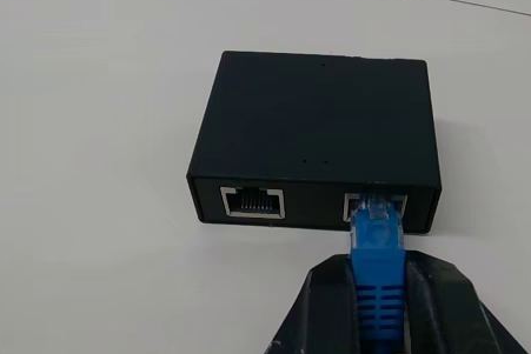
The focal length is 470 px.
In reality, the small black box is 55 millimeters wide.
